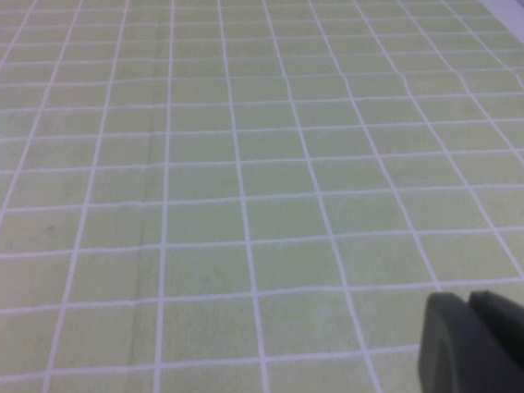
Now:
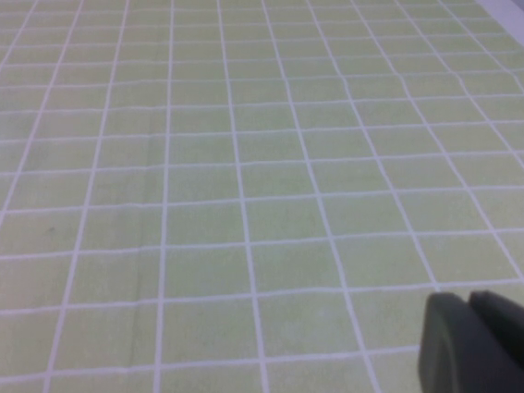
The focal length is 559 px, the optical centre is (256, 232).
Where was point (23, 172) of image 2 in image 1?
[23, 170]
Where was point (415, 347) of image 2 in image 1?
[416, 346]
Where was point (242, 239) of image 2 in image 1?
[243, 238]
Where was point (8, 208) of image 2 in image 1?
[8, 206]
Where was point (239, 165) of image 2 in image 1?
[240, 163]
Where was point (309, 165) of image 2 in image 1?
[309, 164]
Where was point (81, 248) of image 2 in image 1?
[81, 246]
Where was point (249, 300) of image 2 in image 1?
[250, 298]
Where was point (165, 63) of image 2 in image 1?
[166, 61]
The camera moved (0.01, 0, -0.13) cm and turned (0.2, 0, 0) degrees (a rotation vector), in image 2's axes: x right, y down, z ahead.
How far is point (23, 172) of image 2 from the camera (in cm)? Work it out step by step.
Same point in image 1: (23, 170)
Lens distortion: small
Without the rotation = (23, 170) rotated by (-0.2, 0, 0) degrees = (23, 172)
Parallax in x = 23 − 23 = 0 px, too small to triangulate
Depth ≈ 39.1 cm
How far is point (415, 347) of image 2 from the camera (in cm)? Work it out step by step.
Same point in image 1: (416, 346)
Lens distortion: small
Without the rotation = (416, 346) rotated by (-0.2, 0, 0) degrees = (416, 348)
Parallax in x = 416 − 415 = 1 px, too small to triangulate
Depth ≈ 28.2 cm
